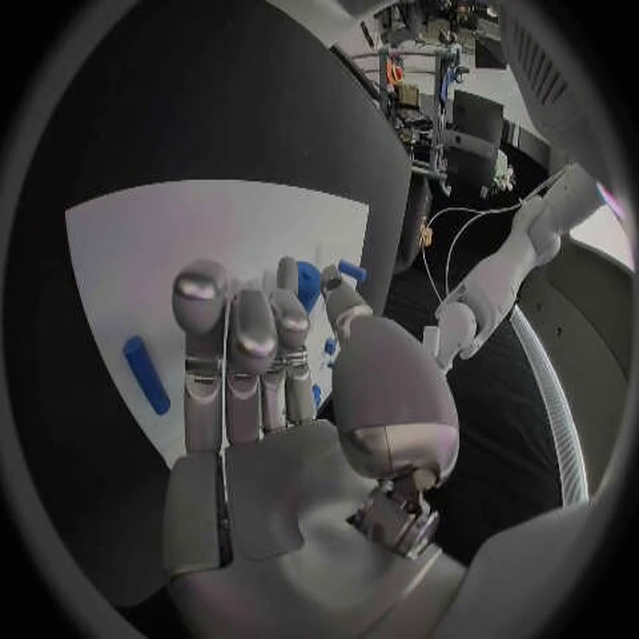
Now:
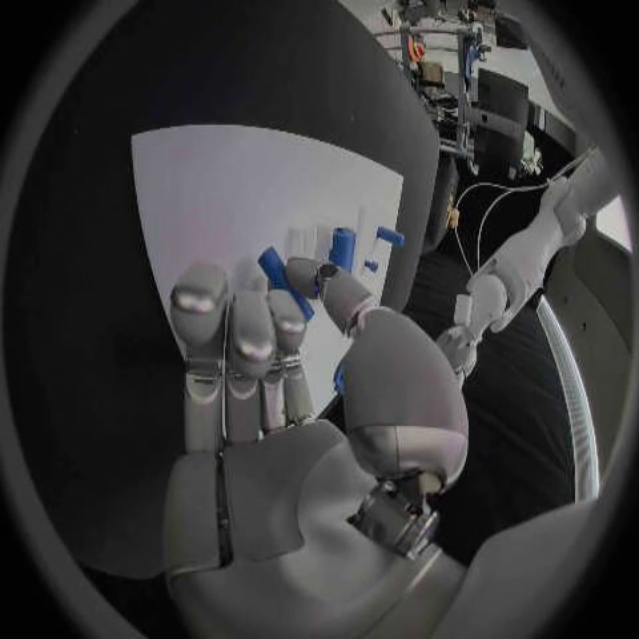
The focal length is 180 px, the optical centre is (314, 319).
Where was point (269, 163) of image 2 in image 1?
[211, 216]
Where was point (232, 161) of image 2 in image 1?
[169, 221]
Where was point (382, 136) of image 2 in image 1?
[347, 168]
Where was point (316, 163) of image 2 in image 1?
[266, 208]
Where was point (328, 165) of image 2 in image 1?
[280, 208]
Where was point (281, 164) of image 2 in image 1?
[225, 215]
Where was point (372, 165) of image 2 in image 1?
[333, 201]
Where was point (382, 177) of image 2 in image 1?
[346, 211]
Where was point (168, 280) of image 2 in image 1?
[115, 347]
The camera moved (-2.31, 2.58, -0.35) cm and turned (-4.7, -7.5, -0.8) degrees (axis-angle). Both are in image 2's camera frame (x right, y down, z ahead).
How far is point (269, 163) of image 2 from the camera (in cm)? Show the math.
Match in image 1: (211, 216)
Lens distortion: too large to triangulate
Depth: about 11.1 cm
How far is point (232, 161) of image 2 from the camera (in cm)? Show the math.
Match in image 1: (169, 221)
Lens distortion: too large to triangulate
Depth: about 9.3 cm
